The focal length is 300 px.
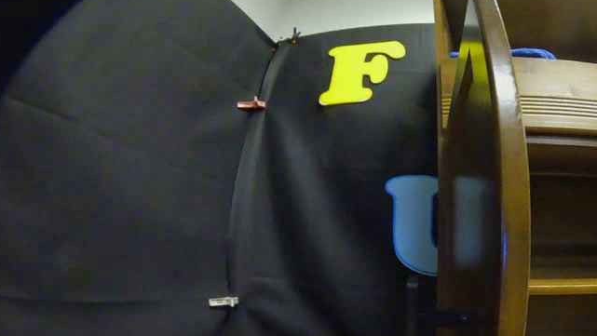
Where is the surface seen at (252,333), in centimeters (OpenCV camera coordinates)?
(-18.9, 56.6, 81.6)

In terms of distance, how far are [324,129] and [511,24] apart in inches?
27.45

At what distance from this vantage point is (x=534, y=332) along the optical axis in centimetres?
40.2

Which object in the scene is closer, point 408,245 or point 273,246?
point 408,245

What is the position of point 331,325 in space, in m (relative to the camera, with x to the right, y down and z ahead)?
(0.067, 0.510, 0.753)

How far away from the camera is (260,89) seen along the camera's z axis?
3.783 ft

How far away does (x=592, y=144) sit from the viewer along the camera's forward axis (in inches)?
9.60

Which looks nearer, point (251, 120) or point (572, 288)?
point (572, 288)

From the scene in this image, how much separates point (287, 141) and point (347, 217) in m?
0.354

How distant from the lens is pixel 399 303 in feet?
2.308

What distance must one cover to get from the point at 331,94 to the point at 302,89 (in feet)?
0.413

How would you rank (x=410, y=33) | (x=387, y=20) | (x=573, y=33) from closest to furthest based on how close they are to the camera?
(x=573, y=33)
(x=410, y=33)
(x=387, y=20)

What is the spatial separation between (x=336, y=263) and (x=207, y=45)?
3.002 feet

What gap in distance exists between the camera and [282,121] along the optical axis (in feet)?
3.407

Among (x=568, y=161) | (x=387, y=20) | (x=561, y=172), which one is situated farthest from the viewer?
(x=387, y=20)

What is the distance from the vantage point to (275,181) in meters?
0.969

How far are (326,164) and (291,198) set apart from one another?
0.157m

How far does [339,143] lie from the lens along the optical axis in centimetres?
92.5

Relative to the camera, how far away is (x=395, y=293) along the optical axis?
2.353ft

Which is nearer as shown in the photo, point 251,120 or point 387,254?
point 387,254

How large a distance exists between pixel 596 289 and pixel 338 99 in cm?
92.9

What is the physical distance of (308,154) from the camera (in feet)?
3.120

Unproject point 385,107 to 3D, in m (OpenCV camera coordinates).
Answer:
(0.259, -0.226, 0.913)
